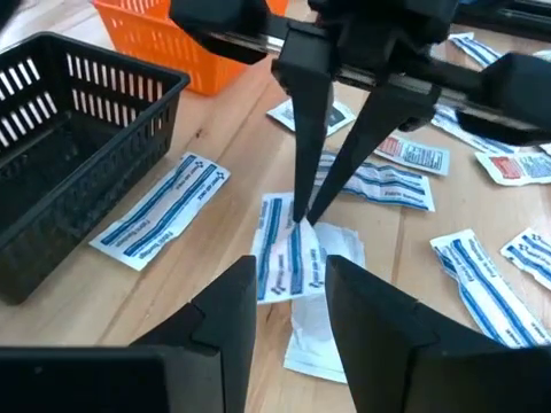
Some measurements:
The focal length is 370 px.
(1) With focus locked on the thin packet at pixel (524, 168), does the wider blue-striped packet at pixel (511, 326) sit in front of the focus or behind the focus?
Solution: In front of the focus.
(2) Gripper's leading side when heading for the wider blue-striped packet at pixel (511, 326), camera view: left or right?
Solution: Right.
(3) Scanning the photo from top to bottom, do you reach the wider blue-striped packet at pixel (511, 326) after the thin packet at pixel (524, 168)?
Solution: Yes.
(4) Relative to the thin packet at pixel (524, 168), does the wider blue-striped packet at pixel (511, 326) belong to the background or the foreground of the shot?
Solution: The foreground.
